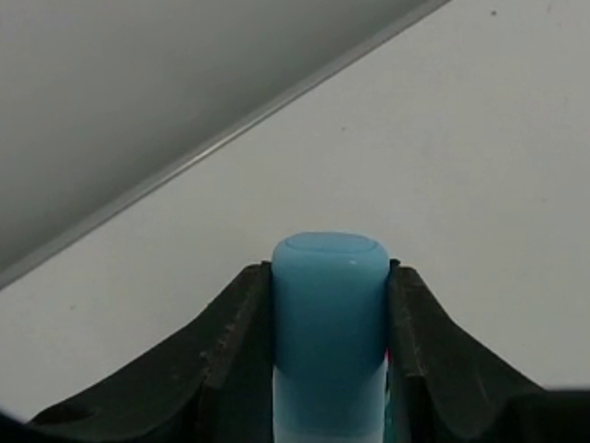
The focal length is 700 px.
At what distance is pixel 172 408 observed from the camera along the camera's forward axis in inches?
3.08

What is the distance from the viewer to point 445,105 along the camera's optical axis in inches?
16.61

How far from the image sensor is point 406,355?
0.10 meters

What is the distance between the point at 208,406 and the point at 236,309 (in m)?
0.04

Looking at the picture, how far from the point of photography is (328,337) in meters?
0.13

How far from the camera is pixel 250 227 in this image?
0.41m

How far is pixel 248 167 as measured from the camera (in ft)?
1.43

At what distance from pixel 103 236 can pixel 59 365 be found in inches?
3.23

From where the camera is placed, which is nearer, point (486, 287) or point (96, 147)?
point (486, 287)

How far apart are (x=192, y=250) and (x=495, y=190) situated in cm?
17.8

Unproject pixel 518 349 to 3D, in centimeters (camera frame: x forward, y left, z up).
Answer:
(33.2, -10.9, -6.3)

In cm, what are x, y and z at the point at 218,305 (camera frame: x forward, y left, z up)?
(12.3, 1.3, -1.5)

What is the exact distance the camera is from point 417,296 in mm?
123

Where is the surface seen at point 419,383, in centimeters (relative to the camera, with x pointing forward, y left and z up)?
(8.4, -1.5, -2.0)

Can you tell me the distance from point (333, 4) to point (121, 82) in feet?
0.57

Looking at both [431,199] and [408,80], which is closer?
[431,199]

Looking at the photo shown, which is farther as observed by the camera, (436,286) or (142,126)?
(142,126)

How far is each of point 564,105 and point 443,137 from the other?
0.07 m

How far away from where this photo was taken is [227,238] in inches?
16.22

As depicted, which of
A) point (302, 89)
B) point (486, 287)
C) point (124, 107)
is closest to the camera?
point (486, 287)

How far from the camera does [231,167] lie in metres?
0.44

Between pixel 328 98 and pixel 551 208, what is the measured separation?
6.33 inches

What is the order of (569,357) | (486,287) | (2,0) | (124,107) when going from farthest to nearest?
(124,107), (2,0), (486,287), (569,357)
